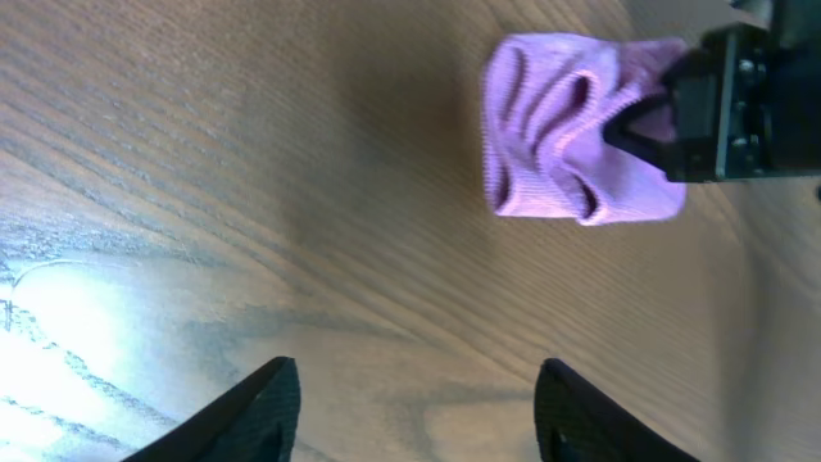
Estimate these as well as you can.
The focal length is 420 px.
- Looking at the image, is the cloth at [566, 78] situated on the gripper's left or right?
A: right B: left
- A
- In the direction the gripper is pointing, how far off is the cloth?
A: 3.8 cm B: 8.3 cm C: 18.2 cm
- C
- which way in the cam pic up or down so the jaws face the cloth
A: up B: down
- A
